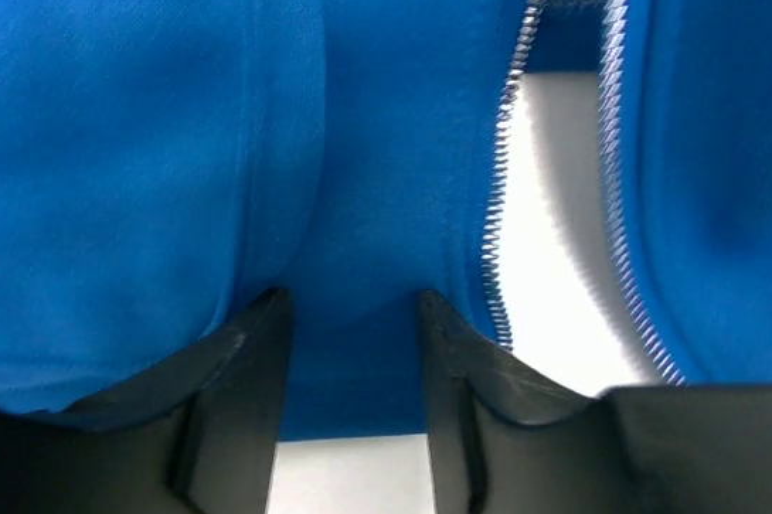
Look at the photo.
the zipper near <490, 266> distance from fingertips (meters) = 0.04
